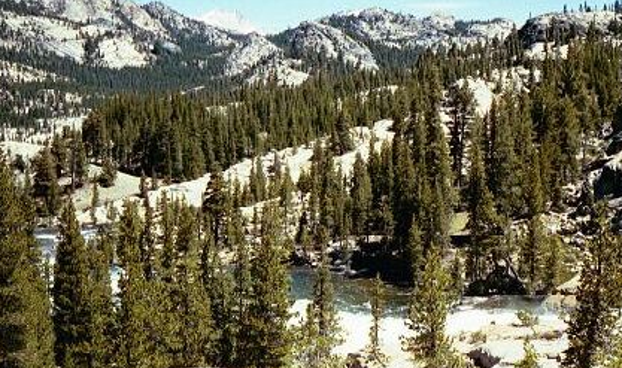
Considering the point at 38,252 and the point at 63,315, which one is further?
the point at 38,252

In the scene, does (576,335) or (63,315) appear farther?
(63,315)

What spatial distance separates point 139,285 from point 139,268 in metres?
1.55

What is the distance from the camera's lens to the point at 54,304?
185 feet

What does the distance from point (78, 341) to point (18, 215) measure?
11845 millimetres

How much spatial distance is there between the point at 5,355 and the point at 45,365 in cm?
312

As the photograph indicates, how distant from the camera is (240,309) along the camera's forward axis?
51.0 metres

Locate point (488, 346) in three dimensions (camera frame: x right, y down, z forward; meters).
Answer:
(15.39, 14.04, 49.43)

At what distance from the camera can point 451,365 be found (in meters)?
41.6

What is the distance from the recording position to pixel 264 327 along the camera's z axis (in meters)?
45.5

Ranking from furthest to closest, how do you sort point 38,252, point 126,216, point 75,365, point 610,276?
point 126,216 > point 38,252 > point 75,365 > point 610,276

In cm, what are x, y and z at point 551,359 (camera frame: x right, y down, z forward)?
(2023, 1479, 4784)

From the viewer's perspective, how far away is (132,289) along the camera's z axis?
45687 millimetres

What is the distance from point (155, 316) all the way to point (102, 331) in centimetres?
587

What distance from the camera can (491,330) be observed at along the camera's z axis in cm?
6427

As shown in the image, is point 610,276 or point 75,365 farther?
point 75,365

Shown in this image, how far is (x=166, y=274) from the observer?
59902mm

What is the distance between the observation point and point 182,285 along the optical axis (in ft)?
182

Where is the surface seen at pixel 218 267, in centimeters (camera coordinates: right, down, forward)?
(-941, 857, 6024)

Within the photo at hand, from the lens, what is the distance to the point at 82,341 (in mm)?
49770

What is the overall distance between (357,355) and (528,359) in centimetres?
3632

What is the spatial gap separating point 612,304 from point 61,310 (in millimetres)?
45101

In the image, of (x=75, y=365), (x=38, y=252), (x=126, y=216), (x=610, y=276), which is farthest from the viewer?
(x=126, y=216)
